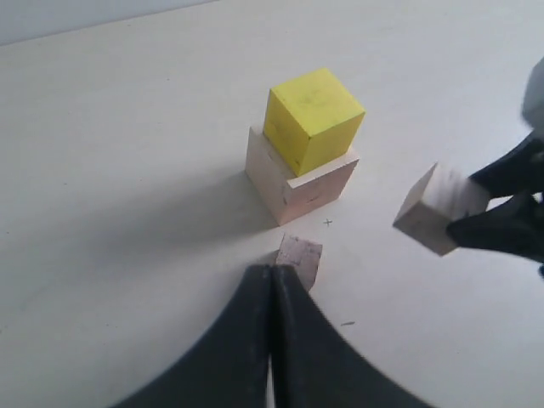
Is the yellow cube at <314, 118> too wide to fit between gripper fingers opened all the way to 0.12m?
No.
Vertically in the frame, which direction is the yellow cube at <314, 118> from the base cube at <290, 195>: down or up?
Up.
